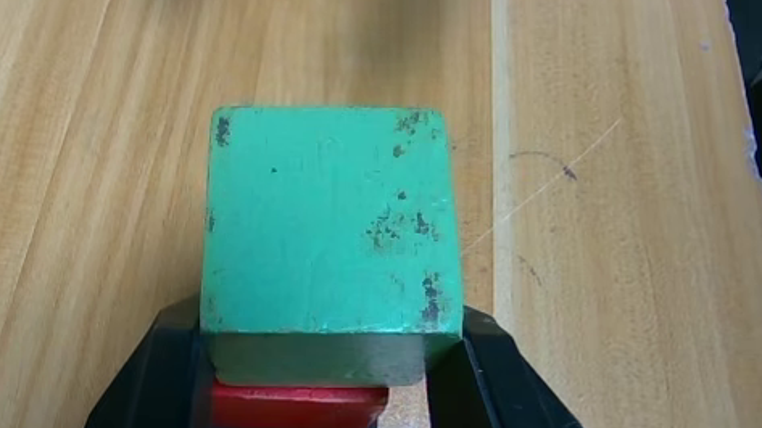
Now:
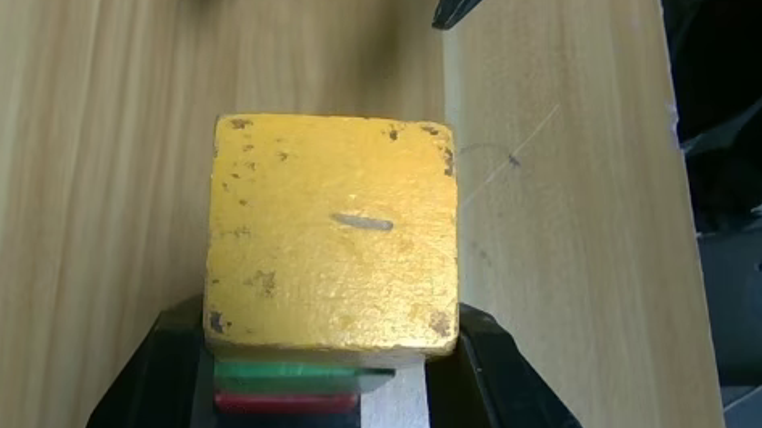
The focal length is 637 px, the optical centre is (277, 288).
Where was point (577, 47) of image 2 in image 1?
[641, 62]
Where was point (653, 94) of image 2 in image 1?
[727, 117]
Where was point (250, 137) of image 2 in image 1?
moved
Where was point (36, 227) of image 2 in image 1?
[11, 193]
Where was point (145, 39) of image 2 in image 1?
[164, 10]
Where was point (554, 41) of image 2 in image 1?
[616, 54]
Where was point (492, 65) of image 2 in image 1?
[546, 71]
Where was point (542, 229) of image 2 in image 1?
[601, 250]
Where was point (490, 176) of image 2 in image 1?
[542, 186]
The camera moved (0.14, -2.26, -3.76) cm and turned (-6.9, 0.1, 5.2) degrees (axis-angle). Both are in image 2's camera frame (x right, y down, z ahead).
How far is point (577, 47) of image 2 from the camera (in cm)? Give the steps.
In image 1: (641, 62)
Lens distortion: small
With the camera's turn undone = (641, 62) rotated by (6.9, -0.1, -5.2) degrees = (633, -63)
Parallax in y = -63 − 47 = -110 px
Pixels from centre = -63 − 288 = -351 px
Depth = (focal length × move down − pixels from centre × move ahead) / parallax = (637 × (-2.26) − (-351) × (-3.76)) / (-110) = (-1439.62 − 1319.76) / (-110) = -2759.38 / (-110) = 25.1 cm
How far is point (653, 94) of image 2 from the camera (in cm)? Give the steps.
In image 1: (727, 117)
Lens distortion: small
With the camera's turn undone = (727, 117) rotated by (6.9, -0.1, -5.2) degrees = (724, -11)
Parallax in y = -11 − 94 = -105 px
Pixels from centre = -11 − 288 = -299 px
Depth = (focal length × move down − pixels from centre × move ahead) / parallax = (637 × (-2.26) − (-299) × (-3.76)) / (-105) = (-1439.62 − 1124.24) / (-105) = -2563.86 / (-105) = 24.4 cm
